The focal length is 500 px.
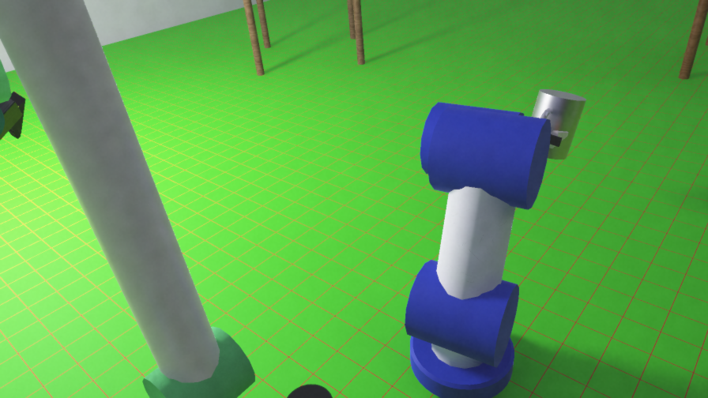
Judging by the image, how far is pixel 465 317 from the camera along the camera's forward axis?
1.929ft

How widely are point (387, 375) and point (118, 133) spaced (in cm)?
47.8

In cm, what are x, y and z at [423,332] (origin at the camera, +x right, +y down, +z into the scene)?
(8.6, 16.6, 62.0)

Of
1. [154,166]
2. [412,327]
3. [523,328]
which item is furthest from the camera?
[154,166]

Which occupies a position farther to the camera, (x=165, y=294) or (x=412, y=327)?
(x=412, y=327)

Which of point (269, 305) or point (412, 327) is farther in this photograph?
point (269, 305)

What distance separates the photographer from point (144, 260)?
415mm

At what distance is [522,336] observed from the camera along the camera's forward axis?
28.35 inches

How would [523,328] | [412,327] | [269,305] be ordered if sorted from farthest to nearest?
[269,305]
[523,328]
[412,327]

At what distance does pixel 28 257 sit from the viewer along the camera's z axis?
98.8cm

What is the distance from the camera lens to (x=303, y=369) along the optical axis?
70.3 cm

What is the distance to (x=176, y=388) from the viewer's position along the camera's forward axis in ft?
1.563

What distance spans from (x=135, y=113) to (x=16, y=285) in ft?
2.768

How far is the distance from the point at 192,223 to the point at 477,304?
26.43 inches

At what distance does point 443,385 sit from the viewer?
2.053 feet

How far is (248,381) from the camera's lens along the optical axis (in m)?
0.524

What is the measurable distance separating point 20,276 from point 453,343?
819 millimetres

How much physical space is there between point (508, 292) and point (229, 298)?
0.468 m

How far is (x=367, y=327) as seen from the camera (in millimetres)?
759

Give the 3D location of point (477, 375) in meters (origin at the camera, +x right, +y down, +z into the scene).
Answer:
(0.156, 0.223, 0.629)

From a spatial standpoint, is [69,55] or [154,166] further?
[154,166]

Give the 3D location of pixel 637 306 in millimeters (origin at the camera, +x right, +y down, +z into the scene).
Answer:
(427, 161, 750)

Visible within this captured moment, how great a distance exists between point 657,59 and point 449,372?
1.509 m
